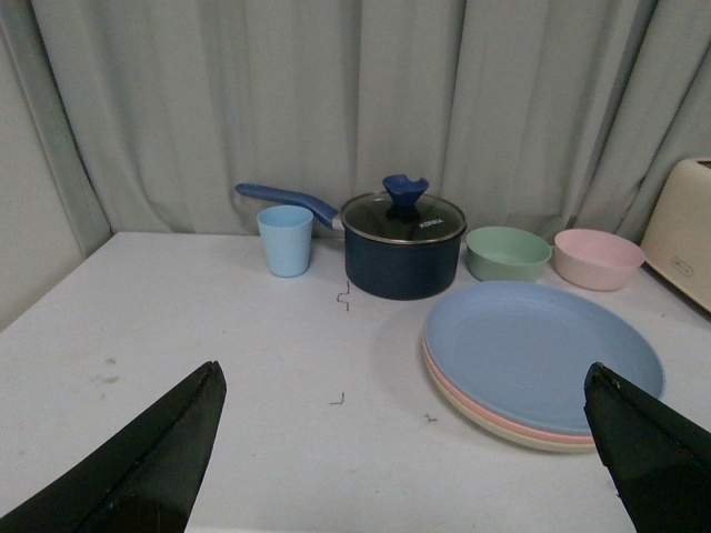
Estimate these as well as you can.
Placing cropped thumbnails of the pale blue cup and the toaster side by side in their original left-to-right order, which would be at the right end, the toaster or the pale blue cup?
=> the toaster
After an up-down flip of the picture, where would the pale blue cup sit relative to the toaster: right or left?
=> left
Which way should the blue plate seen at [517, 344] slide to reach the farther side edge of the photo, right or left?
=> left
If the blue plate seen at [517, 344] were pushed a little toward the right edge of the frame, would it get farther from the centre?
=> yes
